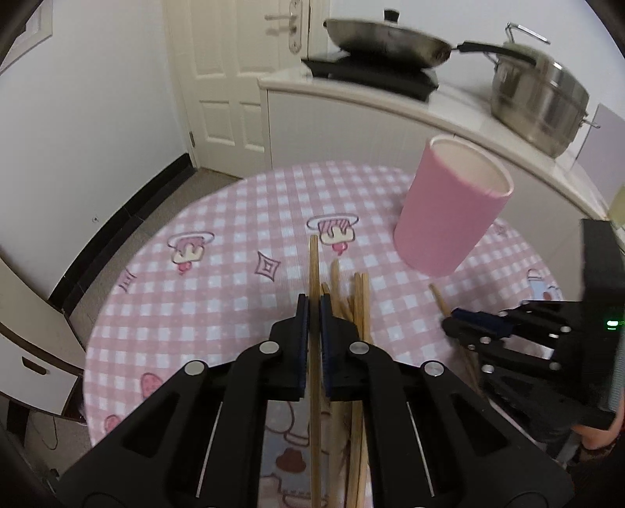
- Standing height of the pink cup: 4 in
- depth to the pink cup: 6 in
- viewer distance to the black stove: 14 in
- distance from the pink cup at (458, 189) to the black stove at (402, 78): 14 in
